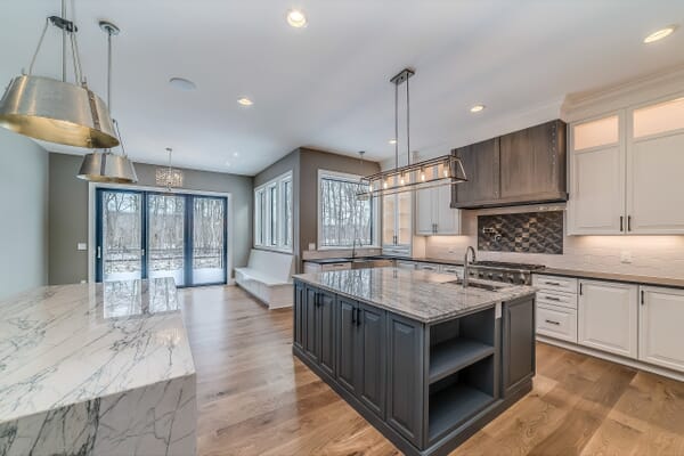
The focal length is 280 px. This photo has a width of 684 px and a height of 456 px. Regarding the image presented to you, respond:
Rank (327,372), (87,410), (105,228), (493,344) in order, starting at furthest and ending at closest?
(105,228) > (327,372) > (493,344) > (87,410)

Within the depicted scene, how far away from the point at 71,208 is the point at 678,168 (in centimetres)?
918

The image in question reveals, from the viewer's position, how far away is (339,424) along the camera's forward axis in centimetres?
203

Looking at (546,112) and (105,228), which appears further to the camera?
(105,228)

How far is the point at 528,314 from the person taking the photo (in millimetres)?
2332

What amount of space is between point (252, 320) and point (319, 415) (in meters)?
2.57

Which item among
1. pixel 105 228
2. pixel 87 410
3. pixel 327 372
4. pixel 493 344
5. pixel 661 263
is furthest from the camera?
pixel 105 228

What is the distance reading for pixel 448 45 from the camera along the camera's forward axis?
2.34 m

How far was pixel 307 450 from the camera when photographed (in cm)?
179

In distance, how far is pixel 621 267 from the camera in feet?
10.6

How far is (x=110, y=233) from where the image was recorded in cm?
612

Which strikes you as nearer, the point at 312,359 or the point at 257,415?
the point at 257,415

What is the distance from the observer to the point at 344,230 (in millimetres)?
5750

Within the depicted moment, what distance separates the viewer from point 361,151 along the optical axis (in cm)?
535

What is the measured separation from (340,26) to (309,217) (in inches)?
134

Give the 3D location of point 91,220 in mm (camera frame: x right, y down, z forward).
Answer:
(-5198, -154, 5781)

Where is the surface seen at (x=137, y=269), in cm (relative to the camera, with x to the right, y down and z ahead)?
(-470, 96, 640)

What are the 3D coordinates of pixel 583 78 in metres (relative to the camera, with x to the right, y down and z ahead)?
(2.46, -1.53, 2.84)

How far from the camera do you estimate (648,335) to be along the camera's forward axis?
2719 millimetres

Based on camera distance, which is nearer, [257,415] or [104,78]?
[257,415]

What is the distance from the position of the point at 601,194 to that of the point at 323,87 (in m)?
3.39

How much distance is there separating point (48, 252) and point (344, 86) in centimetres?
643

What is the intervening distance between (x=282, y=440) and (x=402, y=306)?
123 centimetres
